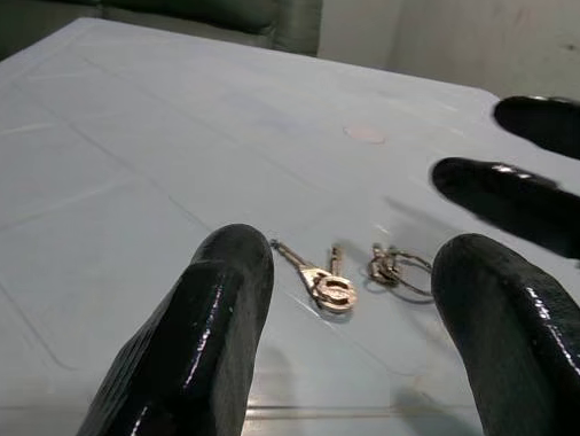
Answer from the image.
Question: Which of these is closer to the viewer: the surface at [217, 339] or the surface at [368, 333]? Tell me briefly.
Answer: Going with the surface at [217, 339].

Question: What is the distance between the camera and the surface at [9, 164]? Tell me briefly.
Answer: Somewhere near 0.323 m.

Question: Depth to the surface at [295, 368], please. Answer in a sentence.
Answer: I'd estimate 0.208 m.

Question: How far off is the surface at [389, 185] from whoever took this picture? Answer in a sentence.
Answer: The surface at [389, 185] sits about 0.409 m away.

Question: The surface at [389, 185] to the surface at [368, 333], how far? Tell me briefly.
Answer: About 0.200 m apart.

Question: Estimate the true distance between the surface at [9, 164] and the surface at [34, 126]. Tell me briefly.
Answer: Just about 0.073 m.

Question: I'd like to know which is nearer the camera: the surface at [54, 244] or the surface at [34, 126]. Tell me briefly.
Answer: The surface at [54, 244], it seems.

